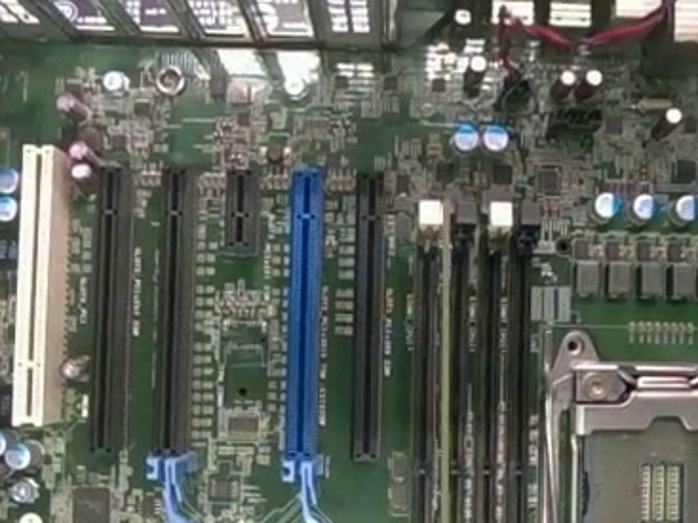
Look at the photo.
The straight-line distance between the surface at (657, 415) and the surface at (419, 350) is 7.9 centimeters.
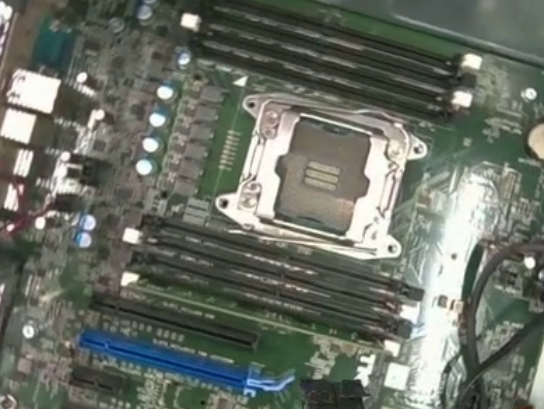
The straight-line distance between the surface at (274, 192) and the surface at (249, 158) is 2.4 centimeters.
